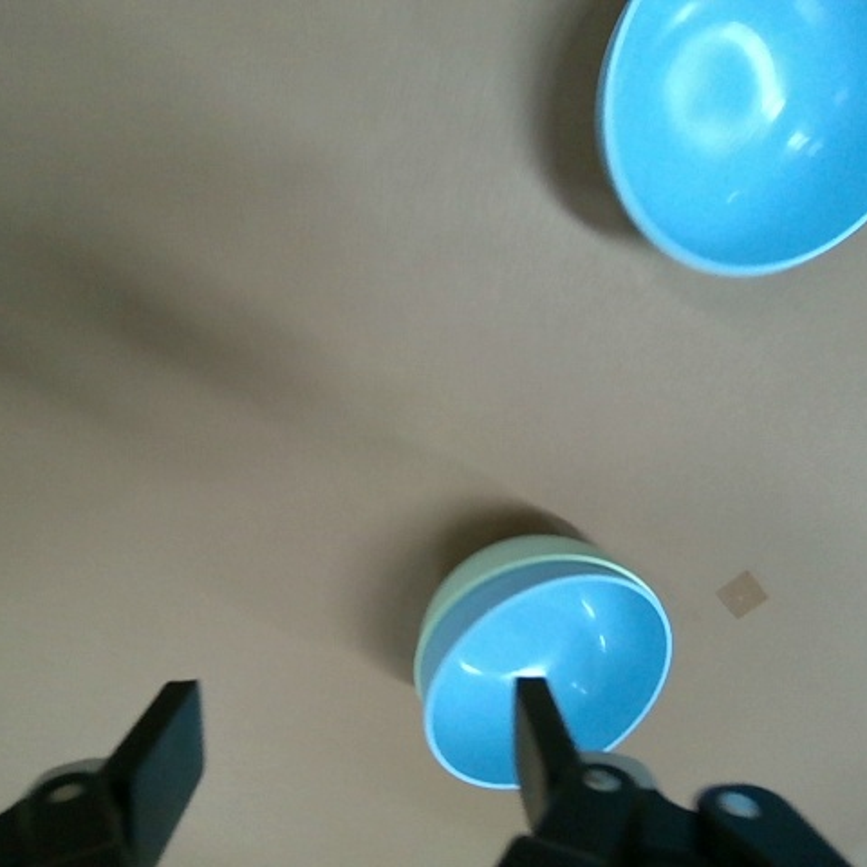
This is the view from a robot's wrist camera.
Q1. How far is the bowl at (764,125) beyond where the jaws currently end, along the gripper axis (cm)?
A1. About 15.2 centimeters

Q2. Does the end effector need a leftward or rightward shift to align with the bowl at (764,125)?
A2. Right

